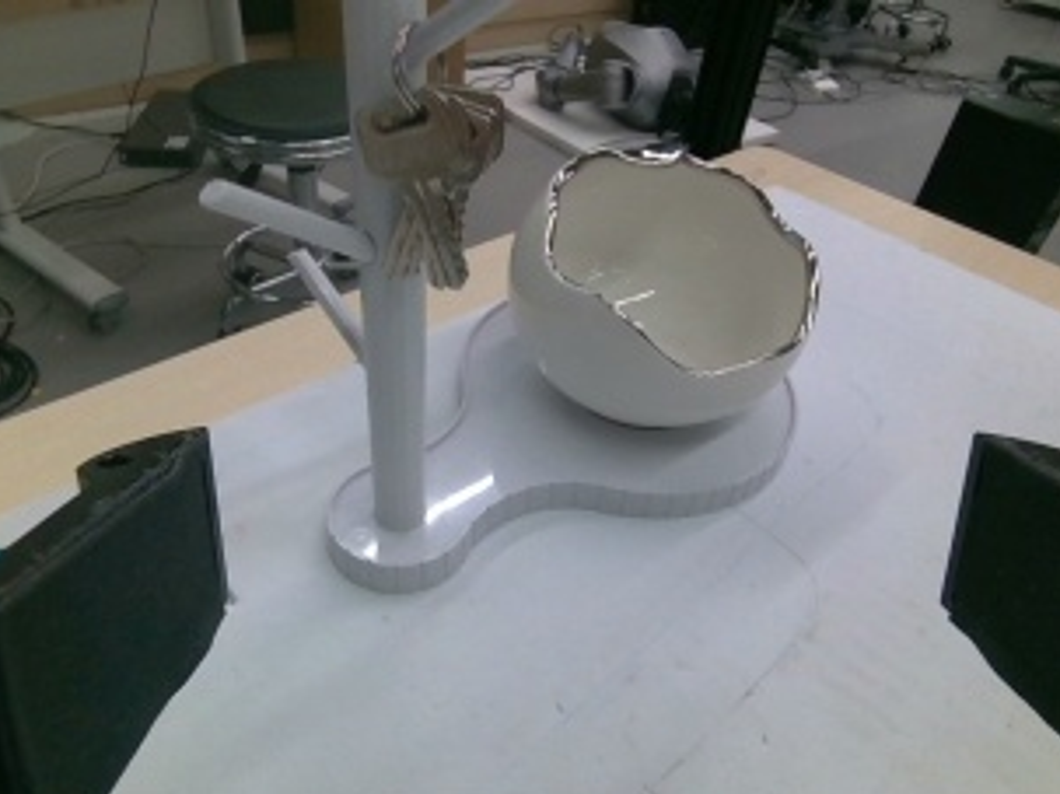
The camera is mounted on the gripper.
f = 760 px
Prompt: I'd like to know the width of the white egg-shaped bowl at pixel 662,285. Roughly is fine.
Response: roughly 13 cm

